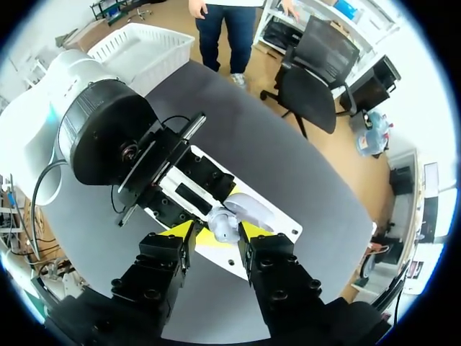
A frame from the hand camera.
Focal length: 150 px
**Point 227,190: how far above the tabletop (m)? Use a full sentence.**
Point 227,190 is 0.161 meters above the tabletop.

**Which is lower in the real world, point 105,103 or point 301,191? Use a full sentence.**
Of point 105,103 and point 301,191, point 301,191 is lower.

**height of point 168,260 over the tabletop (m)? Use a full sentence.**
Relative to the tabletop, the height of point 168,260 is 0.212 meters.

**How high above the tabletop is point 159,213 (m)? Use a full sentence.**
Point 159,213 is 0.156 meters above the tabletop.

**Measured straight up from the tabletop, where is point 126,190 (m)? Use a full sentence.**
Point 126,190 is 0.168 meters above the tabletop.

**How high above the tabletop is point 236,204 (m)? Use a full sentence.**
Point 236,204 is 0.179 meters above the tabletop.

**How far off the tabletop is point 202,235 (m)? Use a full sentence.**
Measured up from the tabletop, point 202,235 is at 0.156 meters.

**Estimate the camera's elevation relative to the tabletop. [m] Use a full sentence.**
The camera is 0.288 meters above the tabletop.

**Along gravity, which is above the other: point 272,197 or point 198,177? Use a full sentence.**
Of point 272,197 and point 198,177, point 198,177 is higher.

